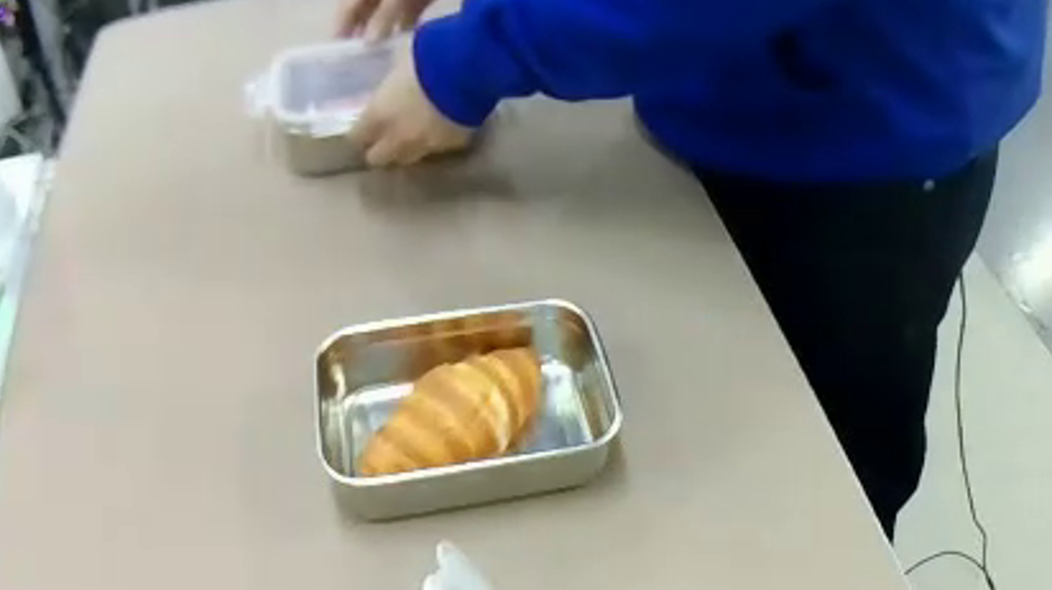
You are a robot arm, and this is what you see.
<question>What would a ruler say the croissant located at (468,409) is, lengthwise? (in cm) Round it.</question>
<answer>11 centimeters</answer>
